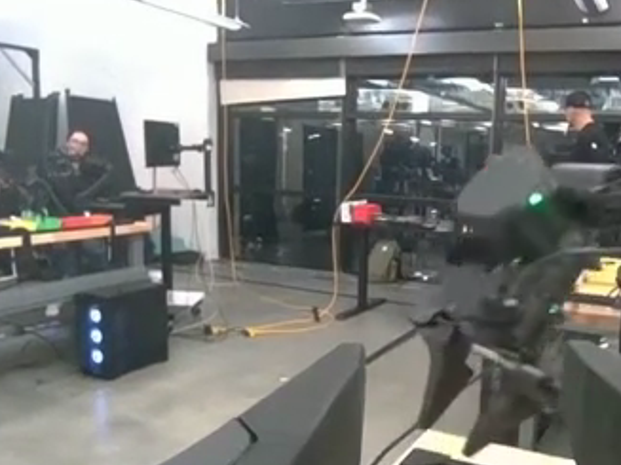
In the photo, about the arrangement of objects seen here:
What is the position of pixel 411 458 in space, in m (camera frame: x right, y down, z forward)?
(0.155, 0.348, 0.919)

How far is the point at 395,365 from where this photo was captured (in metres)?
3.81

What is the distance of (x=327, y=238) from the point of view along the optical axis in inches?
222.43

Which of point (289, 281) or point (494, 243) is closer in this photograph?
point (494, 243)

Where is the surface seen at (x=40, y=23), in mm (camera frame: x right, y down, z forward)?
(-1981, -1560, 5076)

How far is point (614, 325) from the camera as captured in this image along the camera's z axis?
185.2 cm

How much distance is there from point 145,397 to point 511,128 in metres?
3.36

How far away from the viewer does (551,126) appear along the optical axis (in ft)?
15.39

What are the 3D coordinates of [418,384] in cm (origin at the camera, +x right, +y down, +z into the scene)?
(63.5, 88.7, 350.1)

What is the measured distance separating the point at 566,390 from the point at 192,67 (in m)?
6.17

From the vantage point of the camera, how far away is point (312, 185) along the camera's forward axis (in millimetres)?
5699

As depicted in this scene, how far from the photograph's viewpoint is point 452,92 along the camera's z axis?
16.618 ft

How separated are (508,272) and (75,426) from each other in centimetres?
303.4

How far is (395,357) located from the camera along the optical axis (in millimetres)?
3976

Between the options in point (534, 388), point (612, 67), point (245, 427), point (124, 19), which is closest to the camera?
point (245, 427)

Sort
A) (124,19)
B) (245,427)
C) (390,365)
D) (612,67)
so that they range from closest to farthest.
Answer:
(245,427)
(390,365)
(612,67)
(124,19)

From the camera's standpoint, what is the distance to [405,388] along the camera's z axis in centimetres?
344.0

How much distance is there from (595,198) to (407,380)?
3.20 m

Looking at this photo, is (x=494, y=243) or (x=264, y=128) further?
(x=264, y=128)

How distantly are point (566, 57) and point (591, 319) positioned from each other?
11.263 feet

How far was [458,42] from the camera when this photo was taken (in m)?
5.03

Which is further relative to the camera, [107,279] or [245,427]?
[107,279]

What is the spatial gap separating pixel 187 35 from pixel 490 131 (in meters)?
2.91
